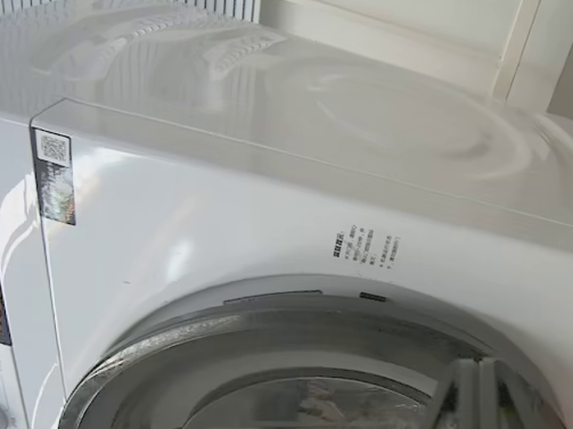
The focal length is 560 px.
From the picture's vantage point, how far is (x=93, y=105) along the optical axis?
1.662 ft

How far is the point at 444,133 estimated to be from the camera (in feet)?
1.997

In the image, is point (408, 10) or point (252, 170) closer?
point (252, 170)

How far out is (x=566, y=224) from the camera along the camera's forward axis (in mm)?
445

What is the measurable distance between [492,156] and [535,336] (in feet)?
0.684

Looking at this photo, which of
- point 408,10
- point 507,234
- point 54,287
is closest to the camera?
point 507,234

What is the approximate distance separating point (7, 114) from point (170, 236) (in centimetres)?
12.8

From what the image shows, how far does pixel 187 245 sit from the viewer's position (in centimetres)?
47.7

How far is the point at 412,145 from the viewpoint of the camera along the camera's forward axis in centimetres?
55.4

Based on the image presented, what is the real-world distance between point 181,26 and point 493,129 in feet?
1.228

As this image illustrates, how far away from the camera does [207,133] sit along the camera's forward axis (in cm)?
49.2

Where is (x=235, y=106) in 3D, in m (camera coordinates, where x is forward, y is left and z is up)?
(0.556, 0.040, 0.092)

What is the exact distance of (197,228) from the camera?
1.540 ft

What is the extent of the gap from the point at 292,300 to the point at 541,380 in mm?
225

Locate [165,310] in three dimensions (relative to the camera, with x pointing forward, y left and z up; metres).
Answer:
(0.495, 0.095, -0.078)

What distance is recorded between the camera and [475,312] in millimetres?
450

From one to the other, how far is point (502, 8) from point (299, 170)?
1.040 m

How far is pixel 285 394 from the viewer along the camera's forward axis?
0.515 meters

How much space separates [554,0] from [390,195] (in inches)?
41.83

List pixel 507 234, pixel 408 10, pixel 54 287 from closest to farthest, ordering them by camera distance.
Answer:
pixel 507 234
pixel 54 287
pixel 408 10

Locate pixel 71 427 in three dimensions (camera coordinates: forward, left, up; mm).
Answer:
(509, 177, -178)

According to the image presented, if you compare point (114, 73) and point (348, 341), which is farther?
point (114, 73)

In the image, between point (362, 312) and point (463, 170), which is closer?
point (362, 312)
